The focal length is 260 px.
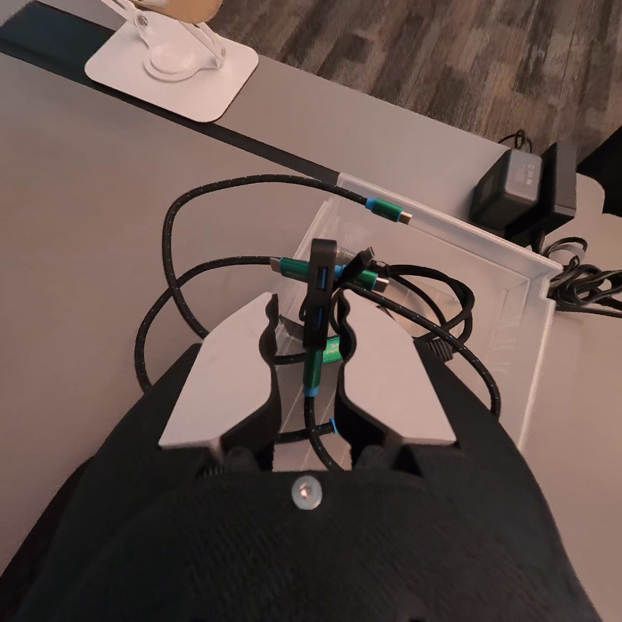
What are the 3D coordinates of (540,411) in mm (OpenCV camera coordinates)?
(259, 114, 295)

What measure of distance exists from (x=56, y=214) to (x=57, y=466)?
294mm

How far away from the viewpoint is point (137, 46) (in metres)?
0.407

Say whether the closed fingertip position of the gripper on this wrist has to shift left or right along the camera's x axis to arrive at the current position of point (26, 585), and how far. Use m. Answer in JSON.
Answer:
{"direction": "left", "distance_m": 0.238}

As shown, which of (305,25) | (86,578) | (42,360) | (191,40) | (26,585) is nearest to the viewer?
(86,578)

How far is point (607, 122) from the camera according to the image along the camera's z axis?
54.13 inches

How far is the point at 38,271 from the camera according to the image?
0.311 meters

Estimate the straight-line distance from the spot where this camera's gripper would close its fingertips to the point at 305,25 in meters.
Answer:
2.121

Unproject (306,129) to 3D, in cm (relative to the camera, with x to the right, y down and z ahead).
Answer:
(-0.6, -26.8, 38.4)

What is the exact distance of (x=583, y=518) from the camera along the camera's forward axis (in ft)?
0.884

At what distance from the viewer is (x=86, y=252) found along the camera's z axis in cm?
32.0

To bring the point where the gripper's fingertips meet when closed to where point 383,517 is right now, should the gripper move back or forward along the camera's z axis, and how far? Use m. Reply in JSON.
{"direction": "back", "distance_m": 0.098}

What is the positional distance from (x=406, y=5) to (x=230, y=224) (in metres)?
2.245

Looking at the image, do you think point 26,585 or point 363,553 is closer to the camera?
point 363,553

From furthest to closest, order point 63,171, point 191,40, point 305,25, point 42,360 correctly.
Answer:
point 305,25 → point 191,40 → point 63,171 → point 42,360

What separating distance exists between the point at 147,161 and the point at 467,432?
45.9 cm

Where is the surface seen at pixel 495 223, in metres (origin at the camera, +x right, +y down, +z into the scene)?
(0.236, -0.113, 0.334)

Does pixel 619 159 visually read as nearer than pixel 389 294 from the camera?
No

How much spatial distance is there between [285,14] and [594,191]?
6.582ft

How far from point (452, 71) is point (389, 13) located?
1.832 ft

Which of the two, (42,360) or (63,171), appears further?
(63,171)

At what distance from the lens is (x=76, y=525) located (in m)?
0.049

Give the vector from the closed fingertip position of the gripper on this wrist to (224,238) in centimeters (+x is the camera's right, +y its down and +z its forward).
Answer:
(-10.9, -8.5, 18.9)

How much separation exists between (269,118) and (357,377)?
440 mm

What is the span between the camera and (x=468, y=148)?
1.270ft

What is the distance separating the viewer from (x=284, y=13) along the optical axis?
152.4cm

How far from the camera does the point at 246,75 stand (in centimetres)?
40.1
